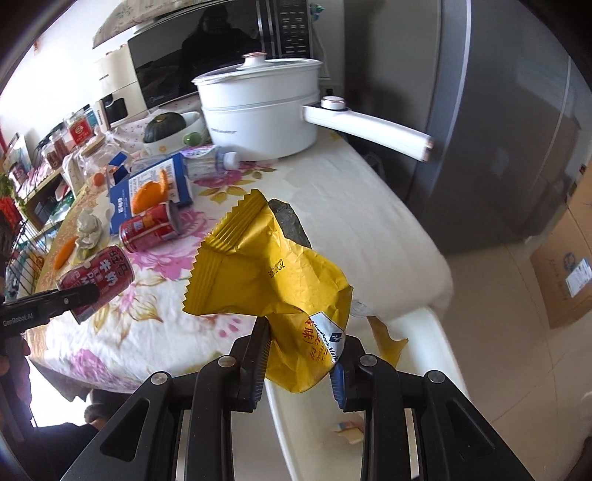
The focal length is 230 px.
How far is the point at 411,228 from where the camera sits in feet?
0.89

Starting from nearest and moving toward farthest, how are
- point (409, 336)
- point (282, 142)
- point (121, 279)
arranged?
point (121, 279) < point (409, 336) < point (282, 142)

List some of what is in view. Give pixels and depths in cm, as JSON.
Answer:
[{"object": "white bin", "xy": [426, 333], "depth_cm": 26.1}, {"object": "small plastic bottle", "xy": [211, 159], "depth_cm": 32.7}, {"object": "yellow snack wrapper", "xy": [274, 274], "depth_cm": 10.5}]

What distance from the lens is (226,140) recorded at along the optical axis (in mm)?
337

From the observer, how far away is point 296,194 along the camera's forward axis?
12.79 inches

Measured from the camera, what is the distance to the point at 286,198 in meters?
0.32

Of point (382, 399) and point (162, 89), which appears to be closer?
point (382, 399)

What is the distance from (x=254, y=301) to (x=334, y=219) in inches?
8.12

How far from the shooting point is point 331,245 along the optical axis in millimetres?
264

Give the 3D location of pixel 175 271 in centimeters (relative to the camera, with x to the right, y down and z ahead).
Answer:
(-15.2, 1.4, 25.6)

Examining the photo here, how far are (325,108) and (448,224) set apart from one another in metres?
0.38

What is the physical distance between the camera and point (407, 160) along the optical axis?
0.43 metres

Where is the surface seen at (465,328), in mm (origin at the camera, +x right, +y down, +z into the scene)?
(444, 180, 464)

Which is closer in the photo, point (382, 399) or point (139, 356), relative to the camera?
point (382, 399)

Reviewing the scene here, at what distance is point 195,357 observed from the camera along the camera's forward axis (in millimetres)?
192

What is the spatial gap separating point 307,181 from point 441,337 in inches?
11.61

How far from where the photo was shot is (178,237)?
290 millimetres

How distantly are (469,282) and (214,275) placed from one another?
70.2cm
